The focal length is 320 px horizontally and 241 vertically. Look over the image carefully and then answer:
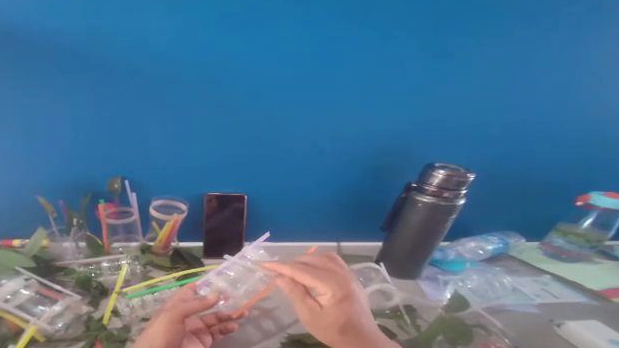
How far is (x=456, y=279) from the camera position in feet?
1.930

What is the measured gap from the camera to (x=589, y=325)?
1.685 ft

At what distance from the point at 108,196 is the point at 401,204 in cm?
51.0

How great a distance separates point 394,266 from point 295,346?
0.967ft

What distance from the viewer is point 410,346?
15.81 inches

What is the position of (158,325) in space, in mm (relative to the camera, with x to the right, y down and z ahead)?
(-145, 198, 260)

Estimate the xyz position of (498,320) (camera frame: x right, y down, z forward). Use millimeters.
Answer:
(285, 302, 523)

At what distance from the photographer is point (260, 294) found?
34.7 centimetres

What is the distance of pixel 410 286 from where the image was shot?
0.588 meters

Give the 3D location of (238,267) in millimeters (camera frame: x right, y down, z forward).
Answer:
(-80, 144, 346)

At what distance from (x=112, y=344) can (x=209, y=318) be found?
13.4 centimetres

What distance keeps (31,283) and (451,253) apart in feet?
2.361

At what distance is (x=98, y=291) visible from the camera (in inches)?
15.28

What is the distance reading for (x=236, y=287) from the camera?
1.093ft

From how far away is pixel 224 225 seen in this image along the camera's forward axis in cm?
72.8

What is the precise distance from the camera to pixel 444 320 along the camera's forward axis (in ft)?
1.420
